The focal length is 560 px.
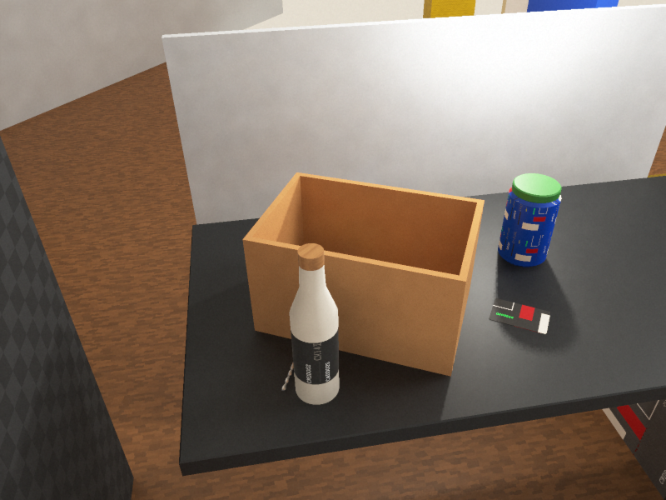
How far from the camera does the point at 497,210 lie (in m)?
1.131

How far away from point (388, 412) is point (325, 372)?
0.101 metres

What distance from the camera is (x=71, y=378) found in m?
1.158

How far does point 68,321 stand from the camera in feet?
3.877

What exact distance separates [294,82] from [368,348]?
595 mm

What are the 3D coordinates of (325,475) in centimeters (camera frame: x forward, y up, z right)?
(154.7, -61.9, -2.2)

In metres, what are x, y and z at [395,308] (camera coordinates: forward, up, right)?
(0.746, -0.078, 0.083)

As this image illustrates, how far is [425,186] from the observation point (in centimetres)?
133.3

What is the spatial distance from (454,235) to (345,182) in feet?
0.626

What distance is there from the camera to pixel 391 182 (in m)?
1.310

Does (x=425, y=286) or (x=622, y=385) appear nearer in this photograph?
(x=425, y=286)

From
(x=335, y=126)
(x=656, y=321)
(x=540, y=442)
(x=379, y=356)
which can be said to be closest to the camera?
(x=379, y=356)

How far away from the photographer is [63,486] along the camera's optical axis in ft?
3.466

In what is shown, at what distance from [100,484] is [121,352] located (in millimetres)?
722

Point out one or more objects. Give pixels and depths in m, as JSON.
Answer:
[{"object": "jar", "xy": [529, 219], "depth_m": 0.919}, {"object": "bottle", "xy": [314, 331], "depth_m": 0.669}, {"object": "card", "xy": [520, 316], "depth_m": 0.879}]

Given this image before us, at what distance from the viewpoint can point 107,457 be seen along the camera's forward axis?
1341 mm

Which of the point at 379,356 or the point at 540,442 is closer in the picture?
the point at 379,356

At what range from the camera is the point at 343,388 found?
2.525ft
